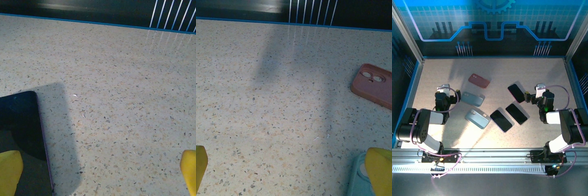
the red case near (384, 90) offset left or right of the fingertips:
0.15m to the right
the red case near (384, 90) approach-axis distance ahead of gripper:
0.16m
